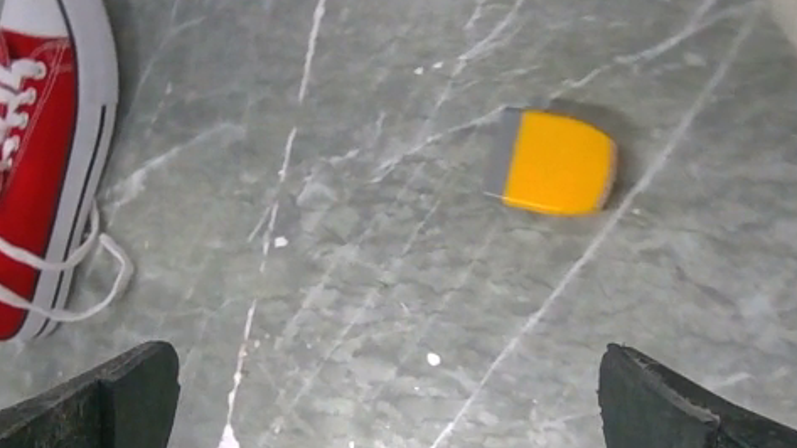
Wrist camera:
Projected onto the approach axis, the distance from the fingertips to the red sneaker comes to 223 mm.
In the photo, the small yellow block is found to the right of the gripper.
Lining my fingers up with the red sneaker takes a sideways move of 243 mm left.
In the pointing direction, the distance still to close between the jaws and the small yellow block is 161 mm.
